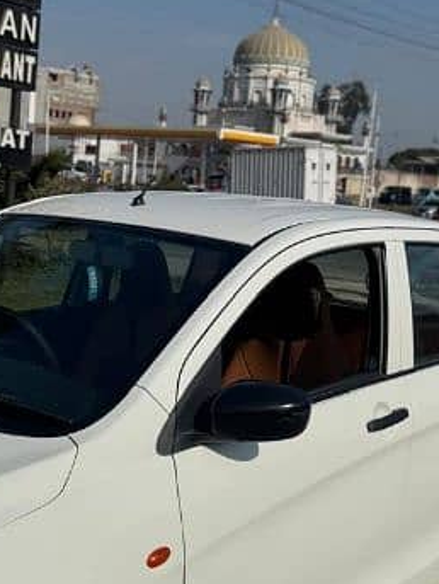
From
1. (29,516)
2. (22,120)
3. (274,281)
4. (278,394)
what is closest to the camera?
(29,516)

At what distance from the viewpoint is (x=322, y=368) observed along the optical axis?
3389mm

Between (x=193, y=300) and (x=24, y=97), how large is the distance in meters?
11.2

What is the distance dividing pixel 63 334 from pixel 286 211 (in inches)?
37.5

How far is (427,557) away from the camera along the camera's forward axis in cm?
368

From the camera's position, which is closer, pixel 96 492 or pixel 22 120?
pixel 96 492

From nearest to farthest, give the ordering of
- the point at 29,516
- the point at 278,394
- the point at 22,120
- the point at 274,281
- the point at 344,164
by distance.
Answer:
the point at 29,516 → the point at 278,394 → the point at 274,281 → the point at 22,120 → the point at 344,164

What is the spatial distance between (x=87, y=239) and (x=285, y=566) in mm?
1215

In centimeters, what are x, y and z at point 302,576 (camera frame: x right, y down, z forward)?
(23, 81, 299)

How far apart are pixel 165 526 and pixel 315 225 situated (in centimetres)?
122

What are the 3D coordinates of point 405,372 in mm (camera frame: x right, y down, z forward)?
(608, 264, 3497)

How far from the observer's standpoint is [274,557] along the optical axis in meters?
2.86

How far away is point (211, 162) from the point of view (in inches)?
2053

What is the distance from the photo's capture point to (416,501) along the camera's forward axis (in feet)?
11.6

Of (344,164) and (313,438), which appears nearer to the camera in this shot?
(313,438)

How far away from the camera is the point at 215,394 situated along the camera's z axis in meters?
2.72

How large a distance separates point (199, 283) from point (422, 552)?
137 centimetres

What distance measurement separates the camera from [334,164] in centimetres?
2306

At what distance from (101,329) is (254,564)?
30.0 inches

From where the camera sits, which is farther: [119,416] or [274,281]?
[274,281]

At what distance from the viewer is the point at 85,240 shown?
340 centimetres

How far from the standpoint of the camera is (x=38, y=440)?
244cm

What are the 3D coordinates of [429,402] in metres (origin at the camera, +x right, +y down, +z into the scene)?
(0.70, 0.37, 3.55)
